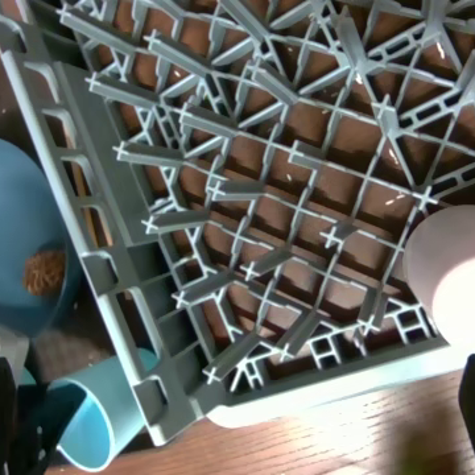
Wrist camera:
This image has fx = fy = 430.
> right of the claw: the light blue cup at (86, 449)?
no
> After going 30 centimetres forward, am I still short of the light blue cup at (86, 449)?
no
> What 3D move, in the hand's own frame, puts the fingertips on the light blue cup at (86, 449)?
12.5 centimetres left, 22.3 centimetres down, 16.4 centimetres forward
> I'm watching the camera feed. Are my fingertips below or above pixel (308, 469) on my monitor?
above
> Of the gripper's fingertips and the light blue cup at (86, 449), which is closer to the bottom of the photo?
the light blue cup at (86, 449)
